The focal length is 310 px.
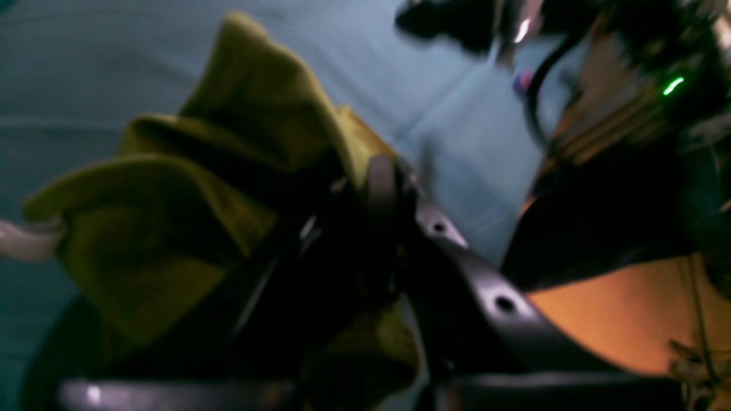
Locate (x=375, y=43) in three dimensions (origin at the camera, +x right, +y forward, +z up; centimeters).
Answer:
(0.5, 41.1, 22.0)

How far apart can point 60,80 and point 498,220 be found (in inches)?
16.51

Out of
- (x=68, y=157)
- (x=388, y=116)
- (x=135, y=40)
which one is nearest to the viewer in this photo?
(x=68, y=157)

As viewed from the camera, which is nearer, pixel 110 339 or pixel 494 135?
pixel 110 339

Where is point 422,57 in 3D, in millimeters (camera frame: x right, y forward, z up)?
(73, 441, 215)

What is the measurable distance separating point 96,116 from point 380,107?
260mm

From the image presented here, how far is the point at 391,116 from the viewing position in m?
0.364

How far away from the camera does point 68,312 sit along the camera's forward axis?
7.03 inches

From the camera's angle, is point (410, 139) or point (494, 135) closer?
point (410, 139)

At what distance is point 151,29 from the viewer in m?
0.286

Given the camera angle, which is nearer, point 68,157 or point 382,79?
point 68,157

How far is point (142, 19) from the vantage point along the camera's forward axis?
28.7 centimetres

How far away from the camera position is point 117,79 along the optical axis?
25.2 centimetres

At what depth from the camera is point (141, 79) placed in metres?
0.259

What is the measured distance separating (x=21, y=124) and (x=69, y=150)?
3.5 cm

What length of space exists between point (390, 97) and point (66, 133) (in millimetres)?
300

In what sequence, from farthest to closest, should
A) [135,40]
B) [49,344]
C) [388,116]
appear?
[388,116]
[135,40]
[49,344]

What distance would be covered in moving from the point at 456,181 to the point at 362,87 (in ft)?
0.510

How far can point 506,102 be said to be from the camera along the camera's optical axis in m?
0.481

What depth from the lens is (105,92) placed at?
243mm

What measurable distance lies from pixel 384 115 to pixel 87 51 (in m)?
0.274

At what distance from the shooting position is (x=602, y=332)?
1.409 metres

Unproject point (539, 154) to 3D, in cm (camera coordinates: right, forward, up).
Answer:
(25.0, 46.1, 8.1)
